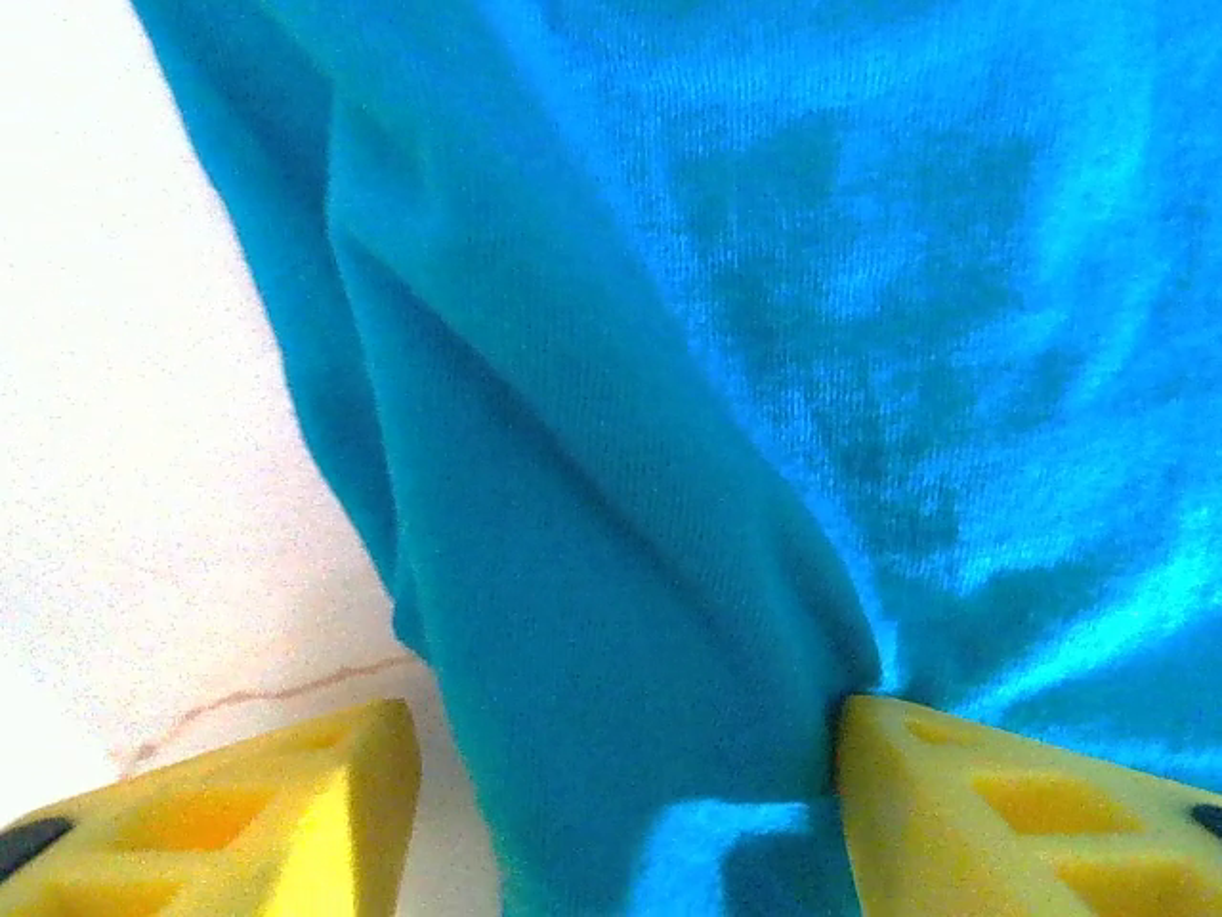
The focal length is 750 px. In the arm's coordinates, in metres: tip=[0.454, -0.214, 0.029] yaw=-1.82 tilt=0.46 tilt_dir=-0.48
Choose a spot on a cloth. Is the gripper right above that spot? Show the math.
Cloth: pixel (753, 363)
Going straight down, the gripper lands at: (624, 737)
Error right in the picture ≈ 0.016 m
Error up in the picture ≈ 0.046 m
Picture right, in the arm's axes = (cos(yaw), sin(yaw)) = (cos(-1.82), sin(-1.82)) = (-0.247, -0.969)
Picture up, in the arm's axes = (-sin(yaw), cos(yaw)) = (0.969, -0.247)
Move = error right × picture right + error up × picture up = 0.016 × (-0.247, -0.969) + 0.046 × (0.969, -0.247) = (0.041, -0.027) m
Goal = tip + move = (0.454, -0.214) + (0.041, -0.027) = (0.495, -0.241) m
Length of the move = √(0.041² + (-0.027)²) = 0.049 m
Lined up (within 0.02 m)? 0.049 ≥ 0.02, so no
